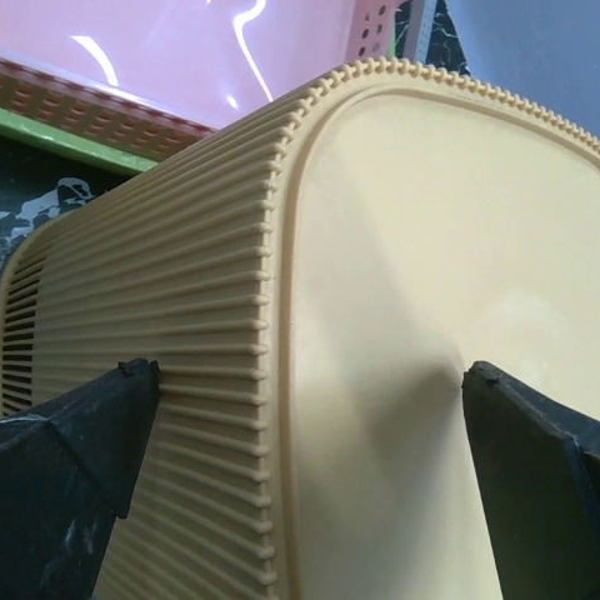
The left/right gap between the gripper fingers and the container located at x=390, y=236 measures 2.2 cm right.
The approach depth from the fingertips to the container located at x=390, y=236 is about 2.0 cm.
